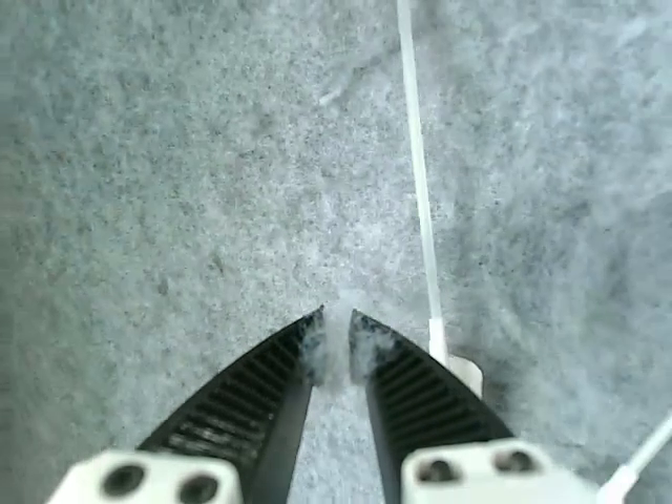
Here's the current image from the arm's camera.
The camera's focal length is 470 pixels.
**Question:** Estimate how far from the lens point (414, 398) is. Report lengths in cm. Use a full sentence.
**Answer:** The distance from the camera to point (414, 398) comes out to 9.8 centimetres.

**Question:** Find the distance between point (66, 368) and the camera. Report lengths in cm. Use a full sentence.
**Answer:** Measured from the camera, point (66, 368) is 20.8 centimetres away.

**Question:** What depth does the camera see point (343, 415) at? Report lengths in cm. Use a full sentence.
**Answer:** As far as I can tell, point (343, 415) is 16.9 centimetres from the camera.

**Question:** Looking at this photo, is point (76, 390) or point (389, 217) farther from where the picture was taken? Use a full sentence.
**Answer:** Between point (76, 390) and point (389, 217), the more distant from the lens is point (76, 390).

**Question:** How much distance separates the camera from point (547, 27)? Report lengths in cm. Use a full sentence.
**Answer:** The range from the camera to point (547, 27) is 11.8 centimetres.

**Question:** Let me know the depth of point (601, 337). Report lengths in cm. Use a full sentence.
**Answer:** Point (601, 337) sits 13.5 centimetres from the camera.

